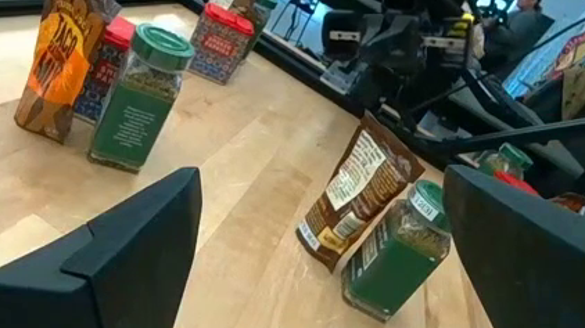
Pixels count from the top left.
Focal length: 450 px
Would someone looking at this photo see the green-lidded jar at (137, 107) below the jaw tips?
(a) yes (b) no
b
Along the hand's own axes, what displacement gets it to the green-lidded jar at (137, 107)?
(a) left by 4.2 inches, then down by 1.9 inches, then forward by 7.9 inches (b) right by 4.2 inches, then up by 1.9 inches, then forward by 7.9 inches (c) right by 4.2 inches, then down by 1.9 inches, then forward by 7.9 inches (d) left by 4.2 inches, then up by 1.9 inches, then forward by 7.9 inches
a
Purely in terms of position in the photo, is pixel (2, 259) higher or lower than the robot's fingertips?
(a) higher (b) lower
b
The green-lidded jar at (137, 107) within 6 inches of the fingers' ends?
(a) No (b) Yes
a
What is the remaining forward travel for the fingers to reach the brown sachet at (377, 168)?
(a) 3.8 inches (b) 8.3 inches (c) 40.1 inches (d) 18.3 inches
b
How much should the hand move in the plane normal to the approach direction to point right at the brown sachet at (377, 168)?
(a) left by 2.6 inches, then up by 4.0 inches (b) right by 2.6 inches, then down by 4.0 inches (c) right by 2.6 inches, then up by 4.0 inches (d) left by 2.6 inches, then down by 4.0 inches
b
